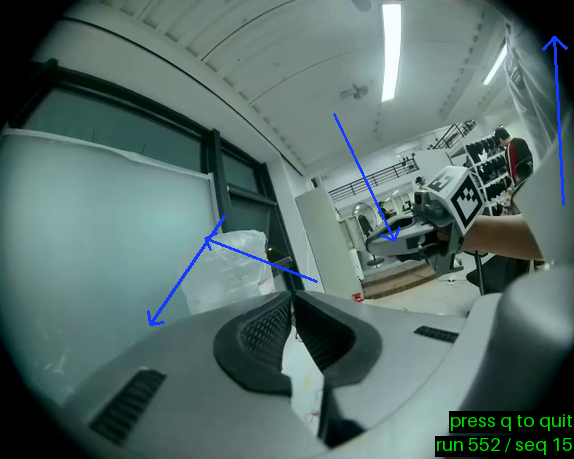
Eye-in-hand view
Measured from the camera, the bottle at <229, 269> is 0.31m away.
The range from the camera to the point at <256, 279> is 0.35m.
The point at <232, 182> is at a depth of 1.45m.
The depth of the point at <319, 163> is 2.82m.
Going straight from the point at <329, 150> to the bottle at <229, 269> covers 2.98m.
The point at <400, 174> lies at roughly 5.07m from the camera.
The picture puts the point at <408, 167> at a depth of 4.91m.
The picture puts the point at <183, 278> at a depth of 0.30m.
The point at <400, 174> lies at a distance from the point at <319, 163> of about 5.27m.
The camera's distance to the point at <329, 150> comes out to 2.54m.
